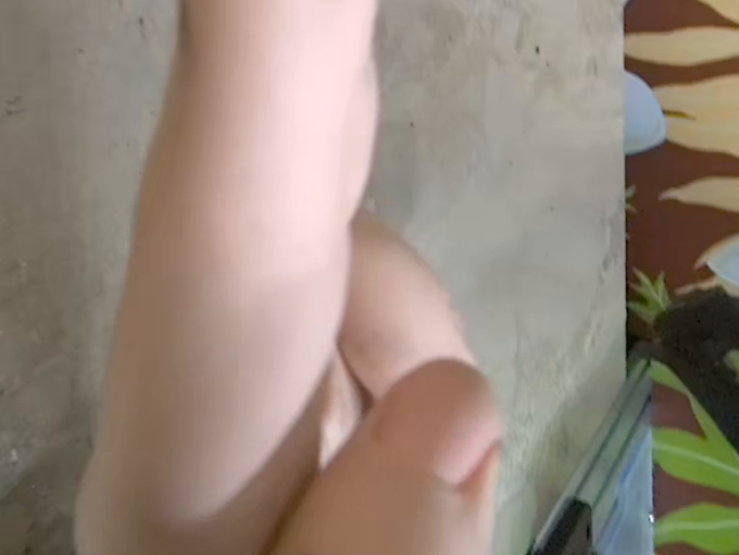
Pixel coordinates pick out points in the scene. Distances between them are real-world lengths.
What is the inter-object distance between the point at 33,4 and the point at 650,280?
621mm

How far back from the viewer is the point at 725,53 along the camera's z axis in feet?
1.964

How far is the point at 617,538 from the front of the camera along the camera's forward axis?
0.633 metres

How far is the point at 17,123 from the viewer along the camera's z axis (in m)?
0.144

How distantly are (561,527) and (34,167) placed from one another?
42.8 centimetres

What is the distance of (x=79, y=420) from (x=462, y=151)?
0.218 meters

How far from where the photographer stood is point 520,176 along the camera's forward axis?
1.336 ft

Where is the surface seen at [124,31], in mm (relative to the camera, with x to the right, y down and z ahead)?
(-60, -56, 165)

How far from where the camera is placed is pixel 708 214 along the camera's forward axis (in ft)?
2.112

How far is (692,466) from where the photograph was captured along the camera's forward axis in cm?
71.9

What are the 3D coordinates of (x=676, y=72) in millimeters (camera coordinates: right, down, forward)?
(238, -157, 619)

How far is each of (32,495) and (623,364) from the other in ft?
1.807

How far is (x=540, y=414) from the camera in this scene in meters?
0.473

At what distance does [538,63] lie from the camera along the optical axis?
0.415m

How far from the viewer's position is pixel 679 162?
0.641 meters

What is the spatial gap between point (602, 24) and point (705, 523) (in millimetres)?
429

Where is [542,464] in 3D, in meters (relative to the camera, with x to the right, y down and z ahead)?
(0.097, 0.099, 0.487)
